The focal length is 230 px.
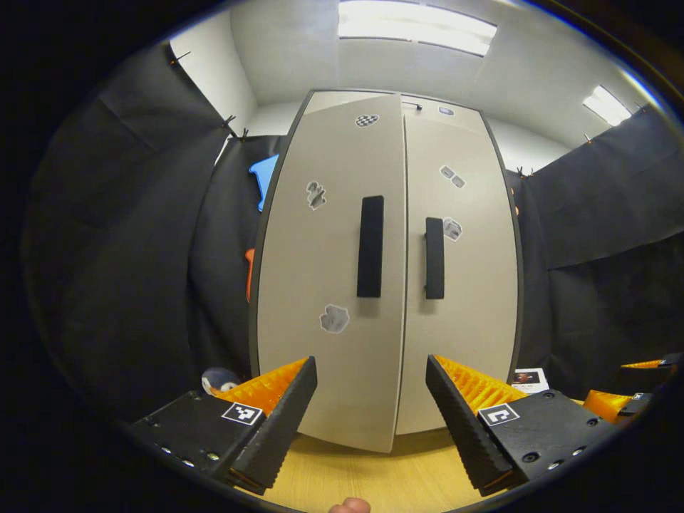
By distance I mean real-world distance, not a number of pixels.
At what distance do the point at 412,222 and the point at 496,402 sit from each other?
31.7 cm

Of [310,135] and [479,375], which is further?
[310,135]

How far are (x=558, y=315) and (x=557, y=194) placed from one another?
2.620 feet

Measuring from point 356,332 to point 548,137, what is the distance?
281.1 centimetres

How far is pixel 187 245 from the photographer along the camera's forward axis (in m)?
0.787

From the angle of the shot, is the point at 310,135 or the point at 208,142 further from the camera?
the point at 208,142

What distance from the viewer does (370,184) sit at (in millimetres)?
364

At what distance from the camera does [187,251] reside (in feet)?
2.577

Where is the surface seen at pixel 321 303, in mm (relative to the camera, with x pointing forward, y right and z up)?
(349, -33, -84)

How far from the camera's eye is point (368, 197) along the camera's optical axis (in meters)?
0.354

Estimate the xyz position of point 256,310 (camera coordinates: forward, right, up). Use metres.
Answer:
(0.391, -0.162, -0.111)

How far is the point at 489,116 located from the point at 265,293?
236.4 centimetres

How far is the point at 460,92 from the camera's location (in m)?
1.242

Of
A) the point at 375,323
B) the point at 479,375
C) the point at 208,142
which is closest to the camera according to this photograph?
the point at 479,375

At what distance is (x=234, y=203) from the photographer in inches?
38.34

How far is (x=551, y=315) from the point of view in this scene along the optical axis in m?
0.842

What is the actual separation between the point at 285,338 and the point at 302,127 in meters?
0.529

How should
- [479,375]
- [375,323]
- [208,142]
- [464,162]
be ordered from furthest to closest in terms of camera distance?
1. [208,142]
2. [464,162]
3. [375,323]
4. [479,375]

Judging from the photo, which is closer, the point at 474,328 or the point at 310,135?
the point at 474,328

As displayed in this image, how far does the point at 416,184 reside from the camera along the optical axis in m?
0.363

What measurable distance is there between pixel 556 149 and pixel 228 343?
3.143 m

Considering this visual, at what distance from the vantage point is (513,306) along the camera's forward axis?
0.331m

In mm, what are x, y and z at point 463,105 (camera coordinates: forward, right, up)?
(469, 339, 531)
